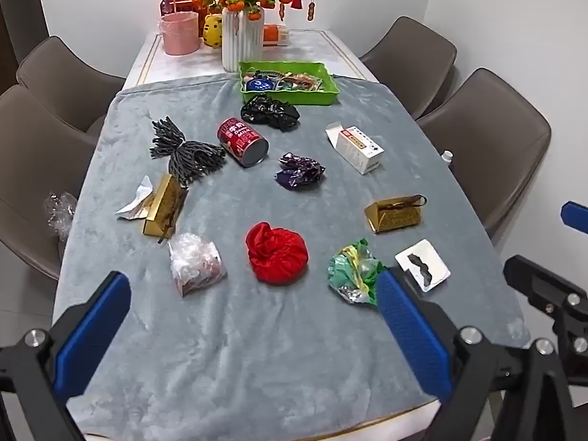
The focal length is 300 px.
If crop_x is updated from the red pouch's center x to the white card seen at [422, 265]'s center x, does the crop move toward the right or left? Right
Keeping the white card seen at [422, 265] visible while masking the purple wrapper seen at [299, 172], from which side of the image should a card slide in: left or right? Left
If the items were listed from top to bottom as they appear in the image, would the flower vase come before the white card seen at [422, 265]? Yes
